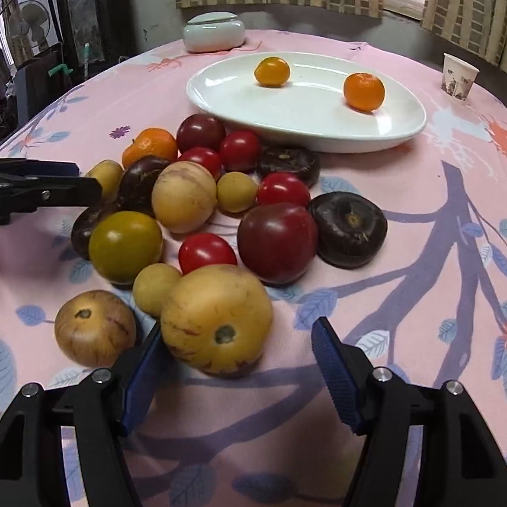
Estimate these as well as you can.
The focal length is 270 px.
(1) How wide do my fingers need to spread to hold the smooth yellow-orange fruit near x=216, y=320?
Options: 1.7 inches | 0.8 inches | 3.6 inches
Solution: 1.7 inches
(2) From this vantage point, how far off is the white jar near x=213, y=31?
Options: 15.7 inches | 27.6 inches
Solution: 15.7 inches
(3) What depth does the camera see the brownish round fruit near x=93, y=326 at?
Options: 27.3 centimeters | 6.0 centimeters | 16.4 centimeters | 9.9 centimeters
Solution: 9.9 centimeters
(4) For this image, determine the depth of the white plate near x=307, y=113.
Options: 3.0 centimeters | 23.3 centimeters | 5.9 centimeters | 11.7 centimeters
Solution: 23.3 centimeters
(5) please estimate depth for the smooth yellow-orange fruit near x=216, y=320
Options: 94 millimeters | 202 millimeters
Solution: 94 millimeters
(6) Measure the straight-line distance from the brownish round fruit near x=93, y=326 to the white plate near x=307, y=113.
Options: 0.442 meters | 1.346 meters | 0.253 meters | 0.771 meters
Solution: 0.253 meters
